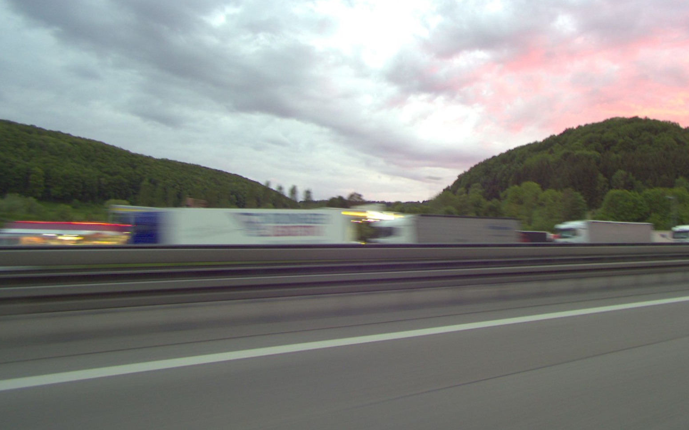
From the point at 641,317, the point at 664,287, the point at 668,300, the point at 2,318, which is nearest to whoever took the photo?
the point at 2,318

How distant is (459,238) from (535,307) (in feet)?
109

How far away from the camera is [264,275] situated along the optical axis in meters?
9.33

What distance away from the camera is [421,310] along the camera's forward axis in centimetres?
830

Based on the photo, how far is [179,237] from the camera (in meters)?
31.0

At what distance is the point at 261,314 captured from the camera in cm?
792

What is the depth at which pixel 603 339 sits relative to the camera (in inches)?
234

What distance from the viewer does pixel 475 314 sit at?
806cm

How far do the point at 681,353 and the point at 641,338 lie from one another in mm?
707

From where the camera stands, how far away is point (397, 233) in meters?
38.0

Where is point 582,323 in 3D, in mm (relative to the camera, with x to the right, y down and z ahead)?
(4061, 1782, 7149)

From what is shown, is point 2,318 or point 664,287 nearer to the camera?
point 2,318

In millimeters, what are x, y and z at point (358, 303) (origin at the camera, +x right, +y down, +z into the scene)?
(300, 1760, 9065)

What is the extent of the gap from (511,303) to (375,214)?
153 feet

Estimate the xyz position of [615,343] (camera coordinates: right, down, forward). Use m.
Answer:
(3.78, 1.72, 5.79)

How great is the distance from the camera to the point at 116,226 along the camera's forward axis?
66192 millimetres

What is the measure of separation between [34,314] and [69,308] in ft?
1.12

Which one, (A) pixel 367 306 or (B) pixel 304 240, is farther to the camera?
(B) pixel 304 240

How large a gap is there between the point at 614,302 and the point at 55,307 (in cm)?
1030

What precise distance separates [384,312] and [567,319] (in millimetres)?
3260

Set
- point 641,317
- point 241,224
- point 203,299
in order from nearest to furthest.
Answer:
point 203,299
point 641,317
point 241,224

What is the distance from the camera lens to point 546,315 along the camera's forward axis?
7946mm

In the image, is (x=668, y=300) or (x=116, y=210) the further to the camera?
(x=116, y=210)
